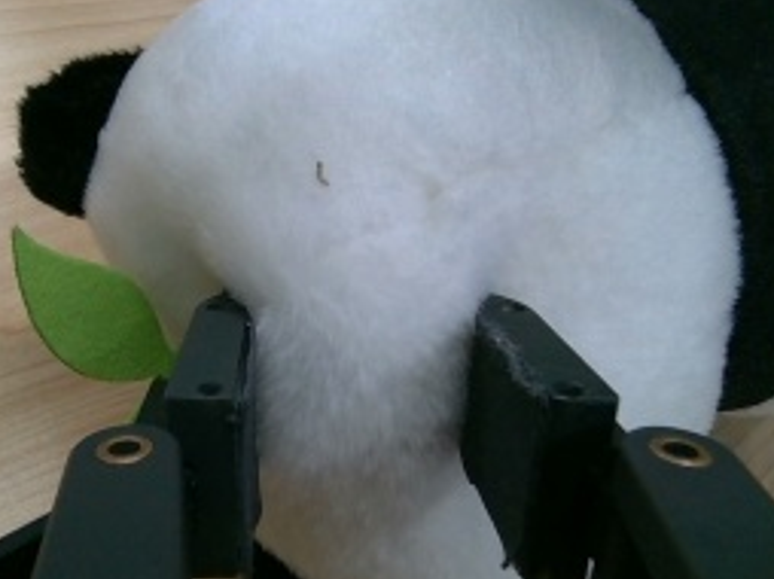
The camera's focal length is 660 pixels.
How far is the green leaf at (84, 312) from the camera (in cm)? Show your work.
Real size ≈ 1.9 cm
Edge pixels: (62, 358), (107, 268)
Size in the image = √((107 - 62)² + (358 - 268)²) = 101 px
Depth = focal length × real size / size in the image = 660 × 1.9 / 101 = 12.4 cm
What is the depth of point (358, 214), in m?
0.09
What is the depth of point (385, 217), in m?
0.09
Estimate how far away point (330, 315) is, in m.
0.09
